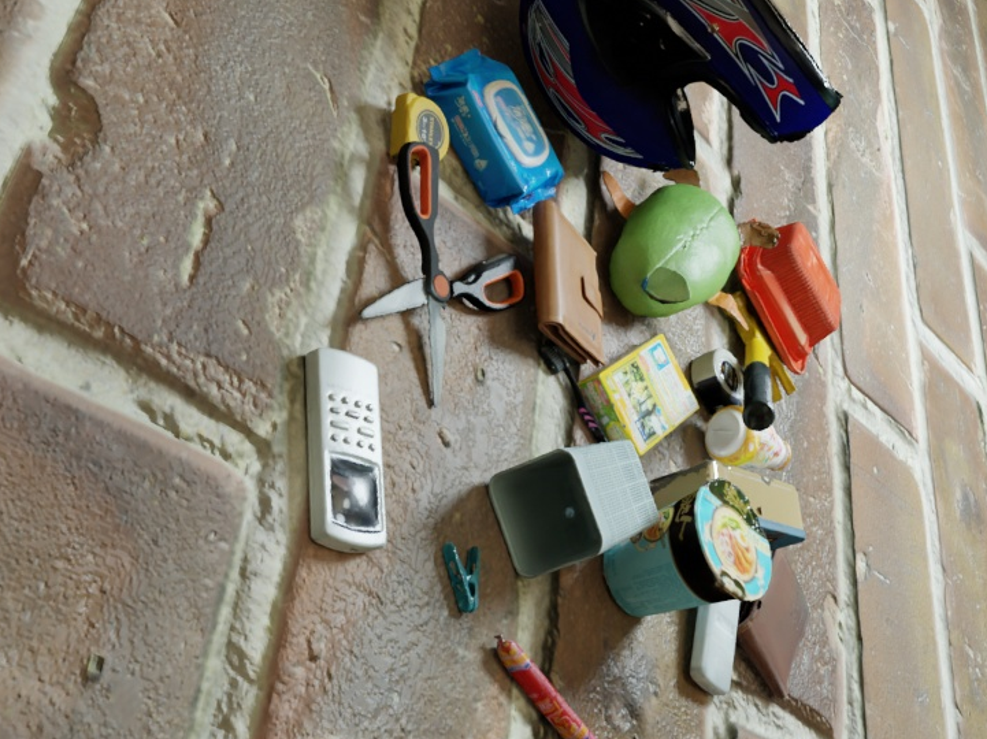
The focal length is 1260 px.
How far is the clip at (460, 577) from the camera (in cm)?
95.7
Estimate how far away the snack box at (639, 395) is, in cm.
122.3
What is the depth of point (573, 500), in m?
0.997
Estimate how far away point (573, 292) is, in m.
1.150
